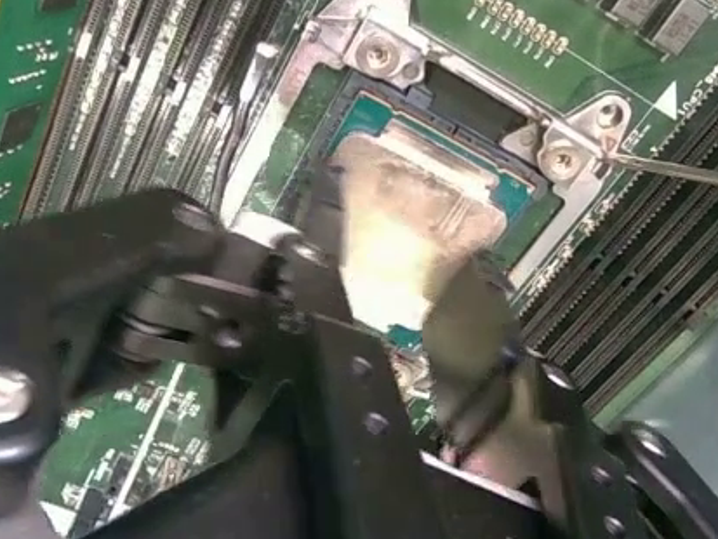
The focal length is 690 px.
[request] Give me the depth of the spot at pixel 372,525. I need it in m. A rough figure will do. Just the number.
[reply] 0.07
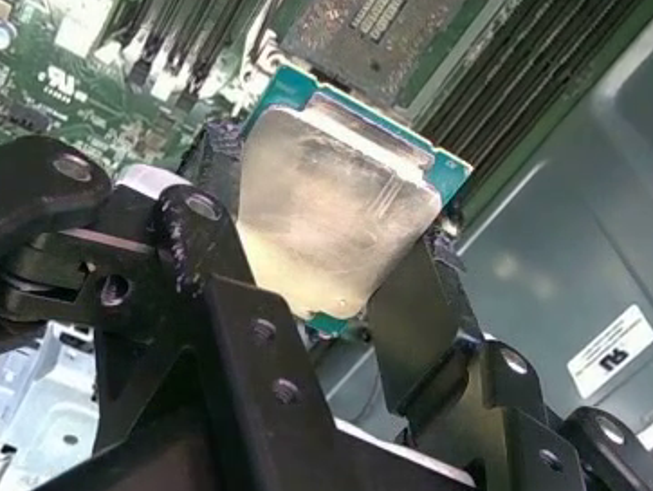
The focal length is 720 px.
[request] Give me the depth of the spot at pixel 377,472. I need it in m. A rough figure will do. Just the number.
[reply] 0.09
